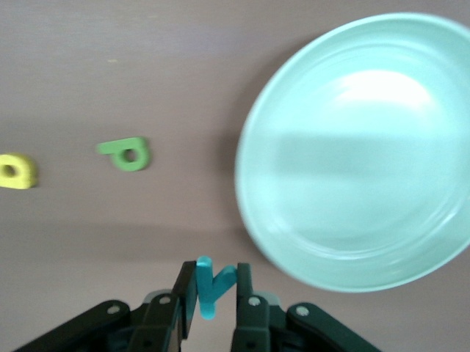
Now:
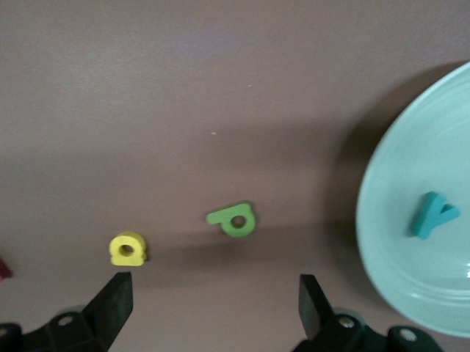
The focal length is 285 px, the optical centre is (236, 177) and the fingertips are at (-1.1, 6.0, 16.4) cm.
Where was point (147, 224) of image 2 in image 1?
[37, 148]
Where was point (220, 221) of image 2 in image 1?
[110, 152]
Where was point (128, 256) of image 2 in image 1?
[12, 177]
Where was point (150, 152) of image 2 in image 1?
[45, 73]
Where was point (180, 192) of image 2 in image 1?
[73, 118]
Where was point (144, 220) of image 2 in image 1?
[34, 143]
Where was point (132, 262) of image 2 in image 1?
[16, 184]
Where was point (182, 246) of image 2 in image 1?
[72, 175]
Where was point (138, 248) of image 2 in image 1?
[24, 170]
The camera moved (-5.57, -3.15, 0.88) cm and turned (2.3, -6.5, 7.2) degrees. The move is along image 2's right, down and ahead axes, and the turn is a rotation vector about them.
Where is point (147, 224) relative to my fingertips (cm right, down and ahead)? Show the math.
In image 1: (37, 148)
Lens distortion: small
With the camera's turn undone = (37, 148) rotated by (-2.3, 6.5, -7.2) degrees = (81, 183)
Disparity in x = 81 - 147 = -66 px
Pixels from centre = 81 - 236 = -155 px
Depth = (focal length * move right - pixels from centre * move ahead) / disparity = (285 * (-5.57) - (-155) * 0.88) / (-66) = (-1587.45 - (-136.4)) / (-66) = -1451.05 / (-66) = 22.0 cm
Right of the camera = (x - centre x) * depth / focal length = (147 - 236) * 22.0 / 285 = -6.9 cm
Down from the camera = (y - centre y) * depth / focal length = (224 - 177) * 22.0 / 285 = 3.6 cm
From the fingertips = (right, down, depth) - fingertips = (-6.9, 3.6, 22.0) - (-1.1, 6.0, 16.4) = (-5.8, -2.4, 5.6) cm
Between the fingers? no
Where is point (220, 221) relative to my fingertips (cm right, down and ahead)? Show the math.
In image 1: (110, 152)
Lens distortion: small
With the camera's turn undone = (110, 152) rotated by (-2.3, 6.5, -7.2) degrees = (146, 178)
Disparity in x = 146 - 220 = -74 px
Pixels from centre = 146 - 236 = -90 px
Depth = (focal length * move right - pixels from centre * move ahead) / disparity = (285 * (-5.57) - (-90) * 0.88) / (-74) = (-1587.45 - (-79.2)) / (-74) = -1508.25 / (-74) = 20.4 cm
Right of the camera = (x - centre x) * depth / focal length = (220 - 236) * 20.4 / 285 = -1.1 cm
Down from the camera = (y - centre y) * depth / focal length = (221 - 177) * 20.4 / 285 = 3.1 cm
From the fingertips = (right, down, depth) - fingertips = (-1.1, 3.1, 20.4) - (-1.1, 6.0, 16.4) = (0.0, -2.9, 4.0) cm
Between the fingers? no
